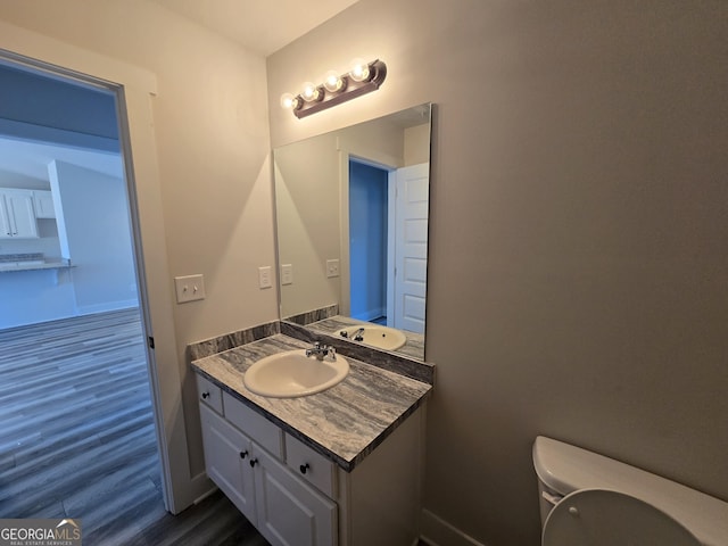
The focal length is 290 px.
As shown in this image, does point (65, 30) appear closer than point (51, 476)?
Yes

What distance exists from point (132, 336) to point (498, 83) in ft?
16.9

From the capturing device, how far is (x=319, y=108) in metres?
1.40

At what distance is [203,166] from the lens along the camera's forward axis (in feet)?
4.71

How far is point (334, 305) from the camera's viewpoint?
5.51 ft

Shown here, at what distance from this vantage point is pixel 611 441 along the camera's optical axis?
878 millimetres

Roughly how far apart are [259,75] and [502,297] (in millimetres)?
1700

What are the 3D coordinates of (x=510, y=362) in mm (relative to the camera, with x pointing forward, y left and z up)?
(1033, -519, -317)

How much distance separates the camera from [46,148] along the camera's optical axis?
4.08 metres

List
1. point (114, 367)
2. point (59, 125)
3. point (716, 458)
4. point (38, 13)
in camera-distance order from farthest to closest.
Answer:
point (114, 367), point (59, 125), point (38, 13), point (716, 458)

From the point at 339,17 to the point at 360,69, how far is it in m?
0.36

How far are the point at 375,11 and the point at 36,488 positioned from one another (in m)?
3.00

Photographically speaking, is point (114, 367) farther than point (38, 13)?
Yes

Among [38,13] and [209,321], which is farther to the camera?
[209,321]

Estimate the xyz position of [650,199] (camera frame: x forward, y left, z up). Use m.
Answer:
(0.76, -0.75, 0.19)

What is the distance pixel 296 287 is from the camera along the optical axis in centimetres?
181

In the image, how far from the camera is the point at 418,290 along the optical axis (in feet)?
4.19

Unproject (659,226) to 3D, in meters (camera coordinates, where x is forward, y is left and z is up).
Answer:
(0.76, -0.77, 0.12)

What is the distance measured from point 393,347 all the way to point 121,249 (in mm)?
6485

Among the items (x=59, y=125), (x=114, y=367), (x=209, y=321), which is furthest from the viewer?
(x=114, y=367)

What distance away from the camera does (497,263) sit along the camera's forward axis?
102cm

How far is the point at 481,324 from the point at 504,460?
513 millimetres

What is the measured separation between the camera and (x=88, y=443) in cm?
200
